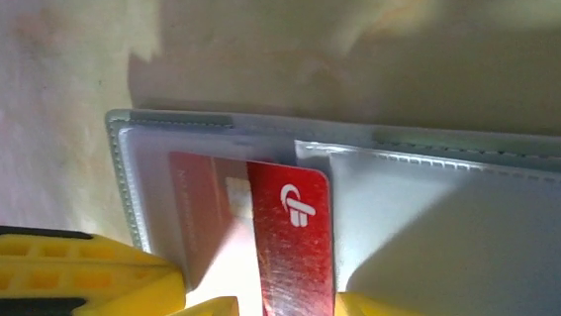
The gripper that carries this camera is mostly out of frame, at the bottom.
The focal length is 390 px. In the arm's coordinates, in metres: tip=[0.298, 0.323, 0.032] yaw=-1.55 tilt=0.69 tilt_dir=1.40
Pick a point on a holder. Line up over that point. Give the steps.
Holder: pixel (475, 221)
Spot straight below the gripper: (306, 296)
Offset right in the picture ~ 0.036 m
Offset up in the picture ~ 0.029 m
Picture right, in the arm's axes = (cos(yaw), sin(yaw)) = (cos(-1.55), sin(-1.55)) = (0.021, -1.000)
Picture up, in the arm's axes = (-sin(yaw), cos(yaw)) = (1.000, 0.021)
Move = offset right * picture right + offset up * picture up = 0.036 * (0.021, -1.000) + 0.029 * (1.000, 0.021) = (0.030, -0.035) m
New position = tip + move = (0.298, 0.323) + (0.030, -0.035) = (0.328, 0.288) m
Distance to move = sqrt(0.030**2 + (-0.035)**2) = 0.046 m
Already lined up (within 0.02 m)? 0.046 >= 0.02, so no
